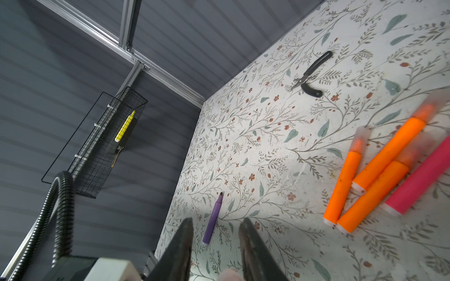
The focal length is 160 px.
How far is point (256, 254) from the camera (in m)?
0.066
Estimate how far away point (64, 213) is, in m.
0.114
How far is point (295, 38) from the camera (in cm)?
44.7
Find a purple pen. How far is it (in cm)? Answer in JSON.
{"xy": [213, 218], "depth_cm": 40.0}
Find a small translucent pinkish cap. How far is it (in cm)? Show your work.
Location: (358, 146)
Edge pixels: (356, 152), (365, 126)
Span in pixels = √((365 − 356)² + (152 − 126)²) = 28 px
Actual span ≈ 3.5 cm
Depth = focal length × actual span / span in pixels = 160 × 3.5 / 28 = 20.0 cm
